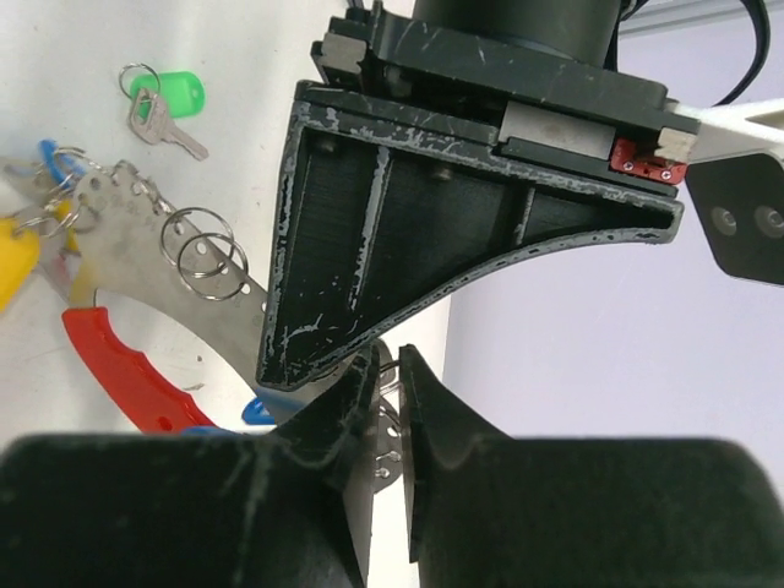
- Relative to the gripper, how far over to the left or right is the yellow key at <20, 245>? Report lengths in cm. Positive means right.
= -14
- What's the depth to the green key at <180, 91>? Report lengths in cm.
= 26
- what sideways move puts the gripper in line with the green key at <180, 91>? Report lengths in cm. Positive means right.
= -11
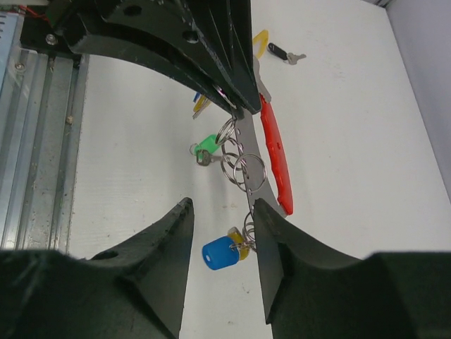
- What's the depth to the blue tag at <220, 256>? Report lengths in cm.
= 20
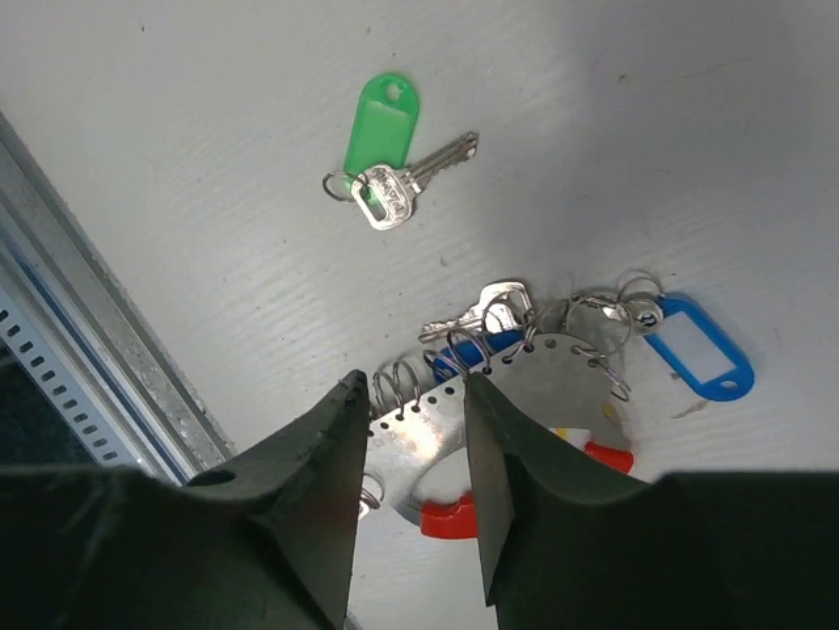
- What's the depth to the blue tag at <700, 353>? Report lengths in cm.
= 19
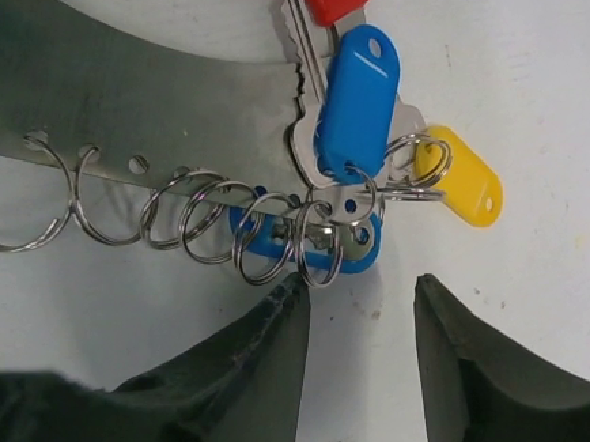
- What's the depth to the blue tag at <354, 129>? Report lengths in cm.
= 15
